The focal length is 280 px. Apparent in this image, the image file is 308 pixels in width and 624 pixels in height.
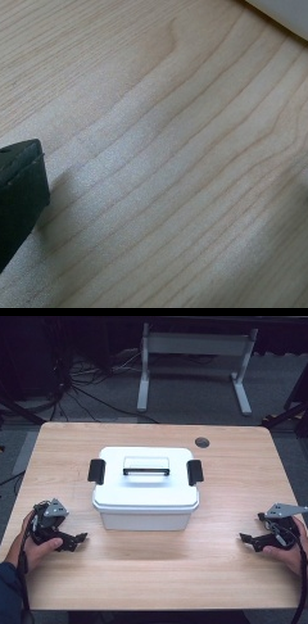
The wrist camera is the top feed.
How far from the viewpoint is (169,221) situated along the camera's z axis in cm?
10.7

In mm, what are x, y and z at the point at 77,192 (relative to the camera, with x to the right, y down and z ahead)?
(-30, 15, 112)

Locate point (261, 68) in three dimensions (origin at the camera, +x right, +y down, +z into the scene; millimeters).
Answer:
(53, -42, 136)

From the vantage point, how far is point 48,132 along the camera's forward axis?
0.12 metres

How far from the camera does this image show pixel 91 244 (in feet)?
0.34

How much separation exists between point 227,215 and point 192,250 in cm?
2.0

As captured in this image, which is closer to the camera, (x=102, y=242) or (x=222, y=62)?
(x=102, y=242)

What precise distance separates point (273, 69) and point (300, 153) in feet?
0.15

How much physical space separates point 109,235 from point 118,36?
9.8 cm

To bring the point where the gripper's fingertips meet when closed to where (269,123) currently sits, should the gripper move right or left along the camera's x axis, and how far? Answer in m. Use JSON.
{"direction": "right", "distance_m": 0.038}

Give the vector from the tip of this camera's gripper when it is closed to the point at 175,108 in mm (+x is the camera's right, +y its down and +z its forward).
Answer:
(-4, -27, 15)

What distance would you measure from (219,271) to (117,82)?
0.09 m

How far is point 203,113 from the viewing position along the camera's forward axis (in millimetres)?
126

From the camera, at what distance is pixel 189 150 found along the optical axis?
4.67 inches

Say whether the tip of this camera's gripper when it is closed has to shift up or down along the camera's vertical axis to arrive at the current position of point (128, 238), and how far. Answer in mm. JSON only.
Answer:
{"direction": "down", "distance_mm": 25}

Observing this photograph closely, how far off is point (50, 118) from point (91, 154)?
2.6 cm

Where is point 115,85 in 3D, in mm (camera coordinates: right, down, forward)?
(-18, -32, 131)

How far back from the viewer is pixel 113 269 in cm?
10.0

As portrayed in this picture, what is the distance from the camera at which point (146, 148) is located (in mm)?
119

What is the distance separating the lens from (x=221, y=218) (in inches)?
4.24

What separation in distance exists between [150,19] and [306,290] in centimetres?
14.2

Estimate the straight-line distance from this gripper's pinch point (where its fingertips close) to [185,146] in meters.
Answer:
0.01

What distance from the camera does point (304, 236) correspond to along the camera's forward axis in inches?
4.13

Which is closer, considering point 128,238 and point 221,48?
point 128,238

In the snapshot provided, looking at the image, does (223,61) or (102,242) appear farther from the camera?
(223,61)
